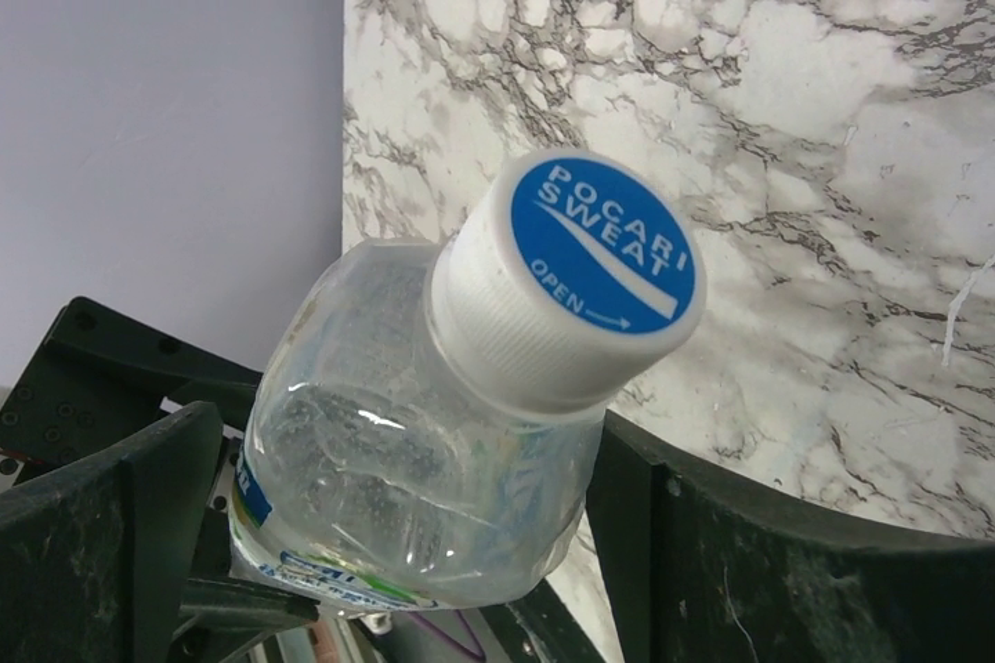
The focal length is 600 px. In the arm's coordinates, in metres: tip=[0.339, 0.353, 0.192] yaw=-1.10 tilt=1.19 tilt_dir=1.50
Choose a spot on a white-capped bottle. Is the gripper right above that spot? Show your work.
White-capped bottle: at (460, 351)
Spot straight below the gripper: (827, 307)
Error right in the image ≈ 0.051 m (measured parallel to the ground, though from here the point appears left of the landing spot)
Error up in the image ≈ 0.037 m (measured parallel to the ground, though from here the point appears below the landing spot)
Image right, in the arm's axes = (cos(yaw), sin(yaw)) = (cos(-1.10), sin(-1.10)) = (0.454, -0.891)
Image up, in the arm's axes = (-sin(yaw), cos(yaw)) = (0.891, 0.454)
Move = error right × image right + error up × image up = 0.051 × (0.454, -0.891) + 0.037 × (0.891, 0.454) = (0.056, -0.029) m
Goal = tip + move = (0.339, 0.353) + (0.056, -0.029) = (0.395, 0.324) m
Length of the move = √(0.056² + (-0.029)²) = 0.063 m
Lined up (within 0.02 m)? 0.063 ≥ 0.02, so no
